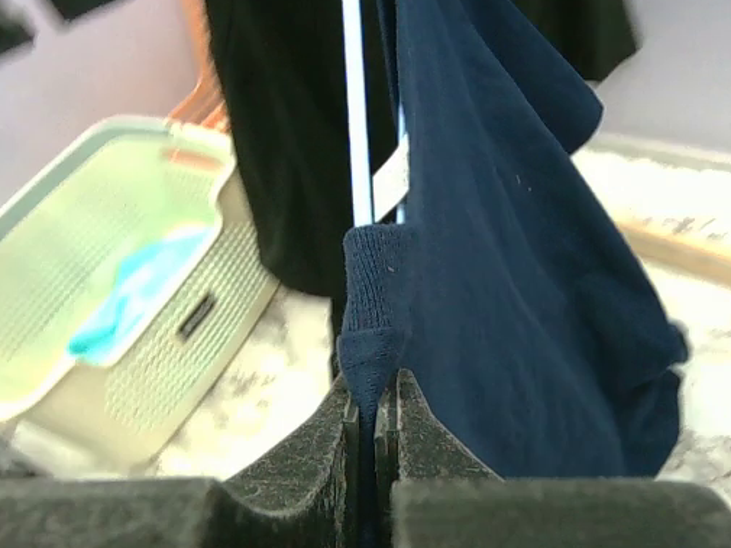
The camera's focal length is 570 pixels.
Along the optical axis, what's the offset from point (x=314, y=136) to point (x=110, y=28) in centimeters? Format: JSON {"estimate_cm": 42.8}
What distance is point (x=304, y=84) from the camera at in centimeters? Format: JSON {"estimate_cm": 41.3}
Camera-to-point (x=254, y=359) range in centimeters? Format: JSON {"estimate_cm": 71.8}
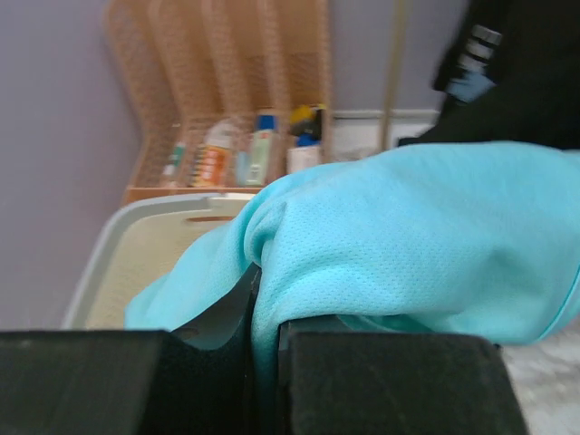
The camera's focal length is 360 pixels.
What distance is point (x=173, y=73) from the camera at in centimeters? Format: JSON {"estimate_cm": 57.9}
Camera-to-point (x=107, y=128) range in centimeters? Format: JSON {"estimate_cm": 57.4}
